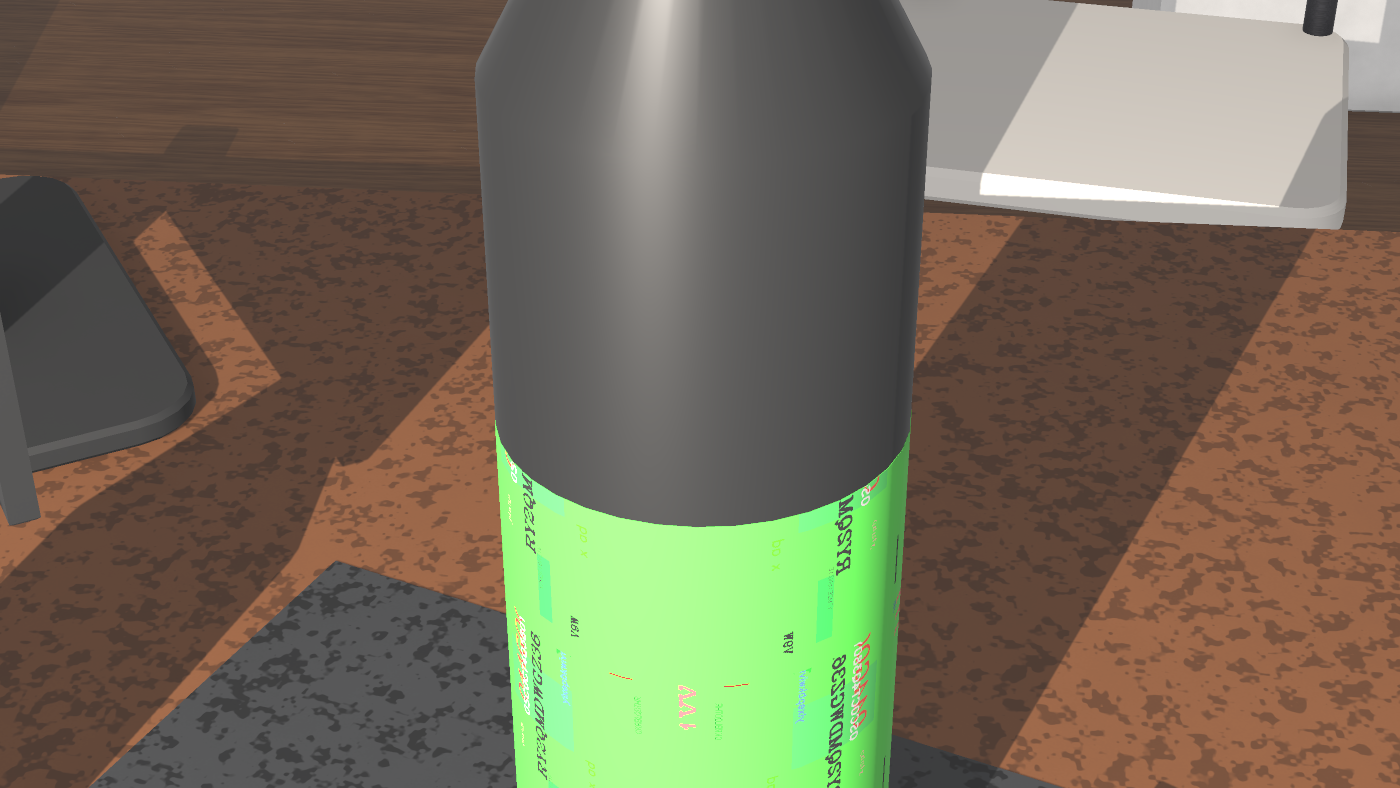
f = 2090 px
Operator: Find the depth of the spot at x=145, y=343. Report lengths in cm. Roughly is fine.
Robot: 76 centimetres
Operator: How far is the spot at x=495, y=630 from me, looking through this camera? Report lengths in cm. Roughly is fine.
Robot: 63 centimetres
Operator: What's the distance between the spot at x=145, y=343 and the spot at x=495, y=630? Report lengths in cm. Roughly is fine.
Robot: 21 centimetres
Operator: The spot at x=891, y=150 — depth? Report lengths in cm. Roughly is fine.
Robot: 38 centimetres
